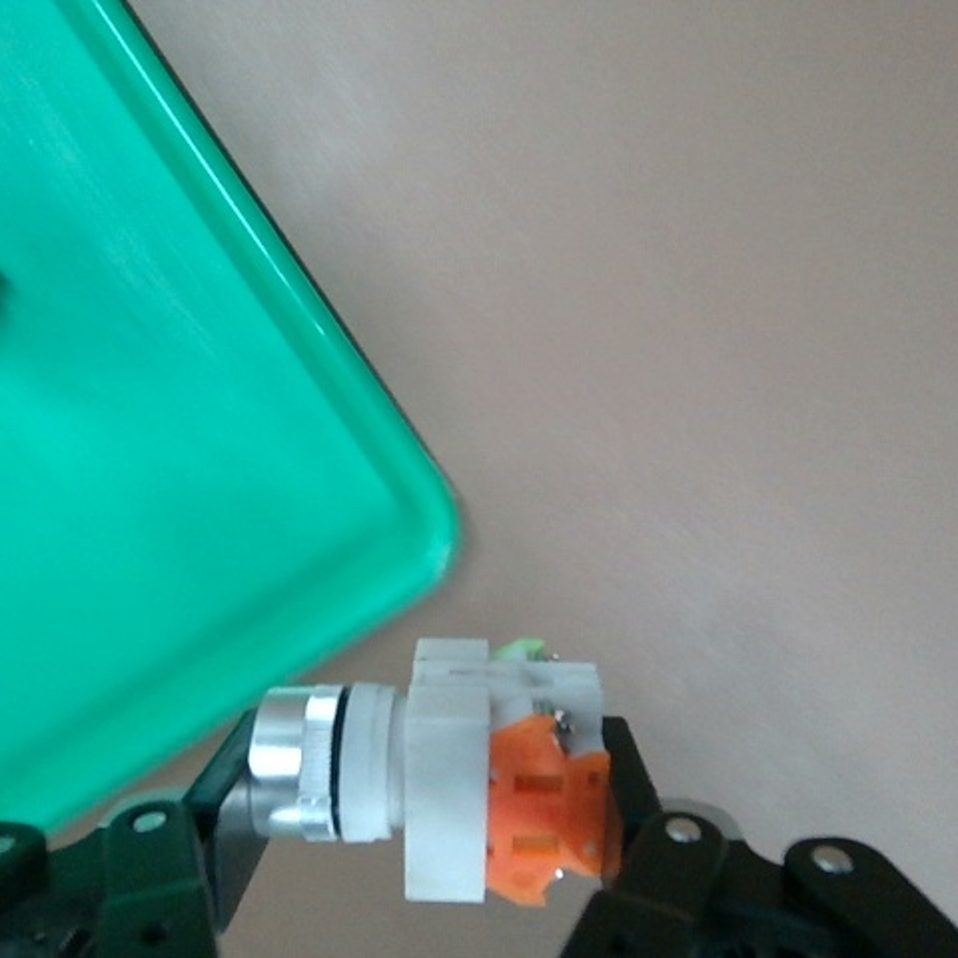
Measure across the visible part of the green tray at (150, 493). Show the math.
Actual size ≈ 25.1 cm
Edge pixels: (147, 40), (147, 769)
Apparent size = 769 − 40 = 729 px
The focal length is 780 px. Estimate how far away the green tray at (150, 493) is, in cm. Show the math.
Depth = focal length × actual size / apparent size = 780 × 25.1 / 729 = 26.9 cm
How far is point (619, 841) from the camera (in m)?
0.119
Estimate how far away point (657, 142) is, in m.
0.276
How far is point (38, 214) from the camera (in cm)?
27.2
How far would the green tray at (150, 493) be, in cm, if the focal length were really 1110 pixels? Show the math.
Depth = focal length × actual size / apparent size = 1110 × 25.1 / 729 = 38.2 cm
